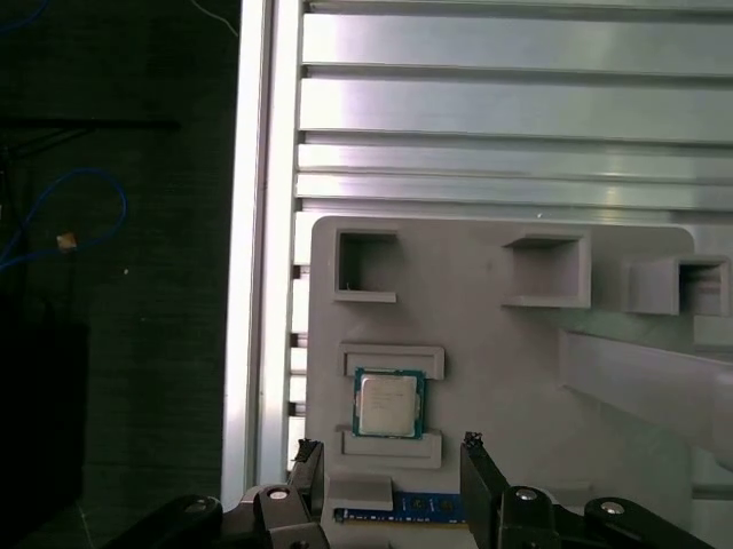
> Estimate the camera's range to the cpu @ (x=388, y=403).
24.1 cm
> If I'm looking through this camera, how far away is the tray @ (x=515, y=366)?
25.5 cm
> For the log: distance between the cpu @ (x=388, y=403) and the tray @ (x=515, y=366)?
7.6 cm
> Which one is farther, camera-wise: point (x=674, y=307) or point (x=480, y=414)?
point (x=480, y=414)
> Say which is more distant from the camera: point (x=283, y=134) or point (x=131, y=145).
point (x=131, y=145)
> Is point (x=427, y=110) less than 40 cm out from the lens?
yep
